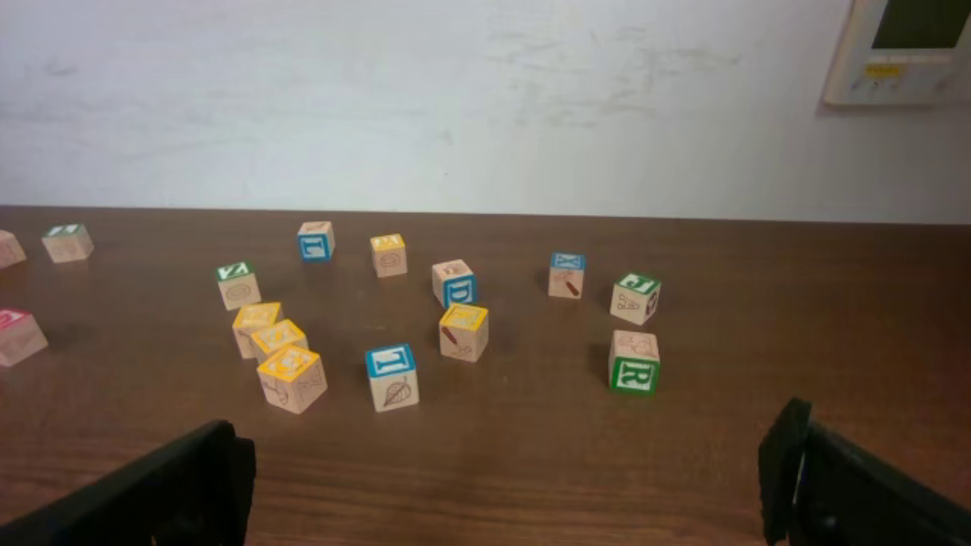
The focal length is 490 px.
> Set the gripper width for the cube located at [292, 370]: how wide is it?
a. 47 mm
b. 24 mm
c. 91 mm
d. 12 mm
a.
> Let me know the depth of the cube located at [292, 370].
a. 328 mm
b. 75 mm
c. 684 mm
d. 157 mm
a.
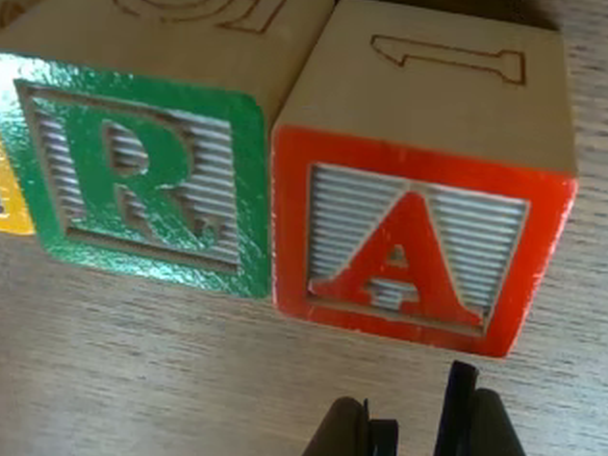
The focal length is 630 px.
> Let me know the depth of the cube located at [424, 139].
a. 55 mm
b. 90 mm
a.
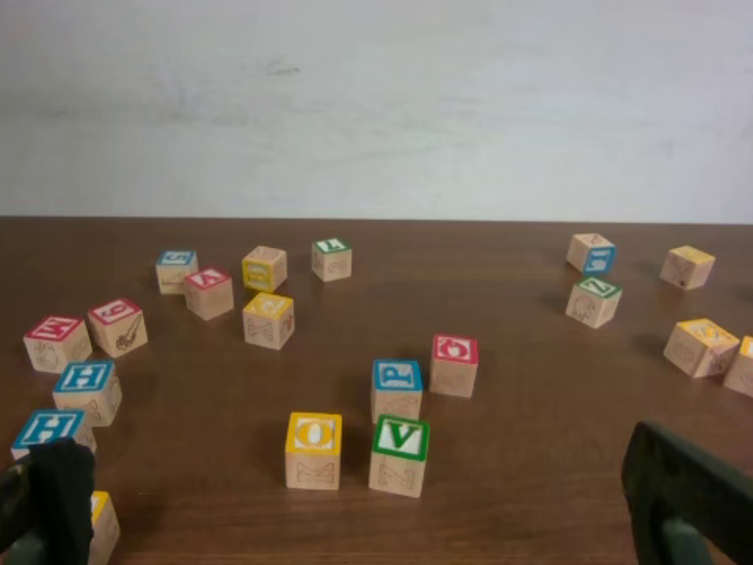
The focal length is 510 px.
> Let me know the depth of the cube located at [316, 429].
a. 32 mm
b. 289 mm
c. 139 mm
d. 67 mm
b.
